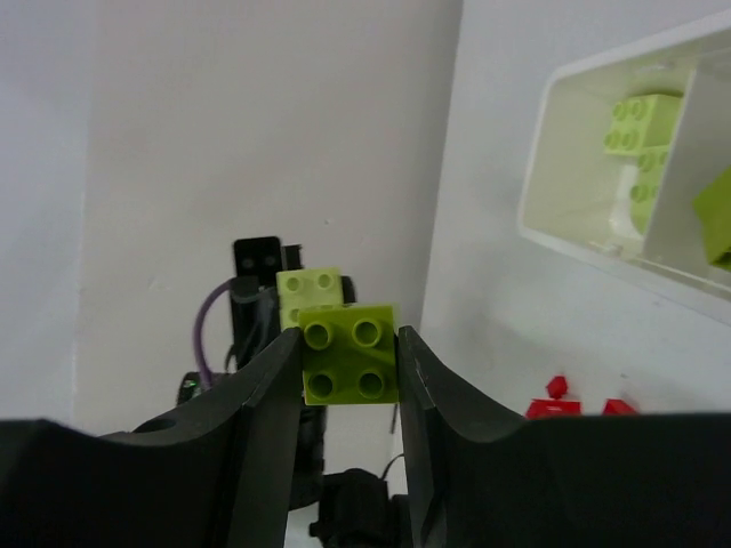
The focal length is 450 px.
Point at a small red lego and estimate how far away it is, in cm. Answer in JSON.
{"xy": [556, 388], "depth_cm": 31.9}
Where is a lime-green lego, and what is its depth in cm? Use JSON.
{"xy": [348, 353], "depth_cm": 14.5}
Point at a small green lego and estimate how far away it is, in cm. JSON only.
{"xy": [643, 119], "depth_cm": 23.4}
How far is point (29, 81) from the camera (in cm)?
70.6
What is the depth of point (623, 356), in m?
0.27
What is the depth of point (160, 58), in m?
0.68
